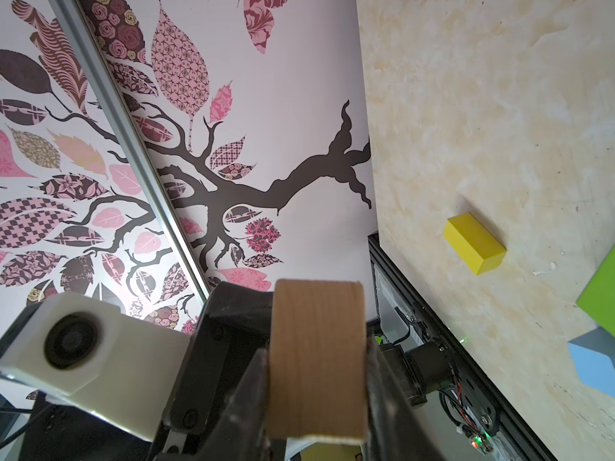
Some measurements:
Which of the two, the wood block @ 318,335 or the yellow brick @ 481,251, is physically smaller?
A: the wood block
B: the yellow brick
A: the wood block
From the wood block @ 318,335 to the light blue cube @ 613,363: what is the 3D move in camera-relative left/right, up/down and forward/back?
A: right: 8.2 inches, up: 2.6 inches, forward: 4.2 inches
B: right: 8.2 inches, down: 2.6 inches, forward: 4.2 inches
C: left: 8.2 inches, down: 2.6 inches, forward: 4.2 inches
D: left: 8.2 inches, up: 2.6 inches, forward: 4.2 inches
B: right: 8.2 inches, down: 2.6 inches, forward: 4.2 inches
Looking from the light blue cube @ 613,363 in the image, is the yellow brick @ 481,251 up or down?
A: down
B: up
B: up
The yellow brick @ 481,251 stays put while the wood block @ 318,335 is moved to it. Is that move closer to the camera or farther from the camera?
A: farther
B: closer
A: farther
